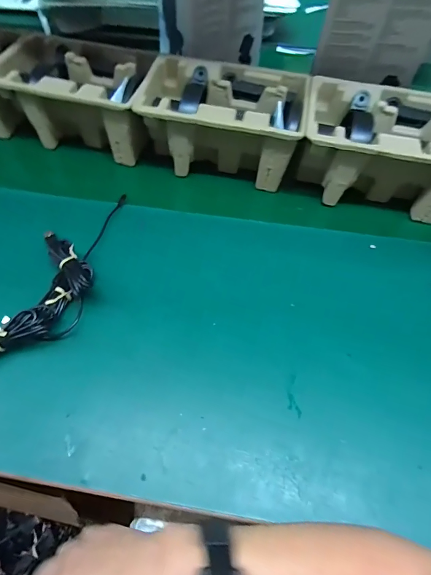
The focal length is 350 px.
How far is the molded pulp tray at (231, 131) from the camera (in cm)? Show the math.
Edges: (132, 104), (305, 133)
True span ≈ 25.8 cm
Apparent span = sqrt((305 - 132)^2 + (133 - 104)^2) = 175 px
Depth = focal length * true span / apparent span = 350 * 25.8 / 175 = 51.6 cm
